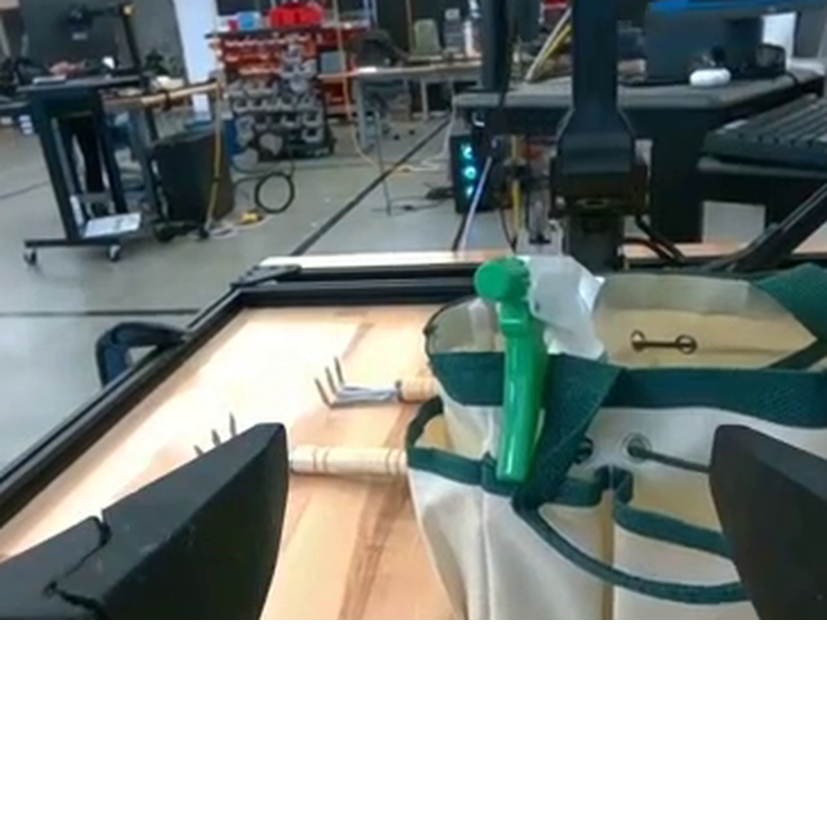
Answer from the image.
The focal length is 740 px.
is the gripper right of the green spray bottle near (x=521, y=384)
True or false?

false

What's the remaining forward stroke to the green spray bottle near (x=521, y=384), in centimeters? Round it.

roughly 14 centimetres

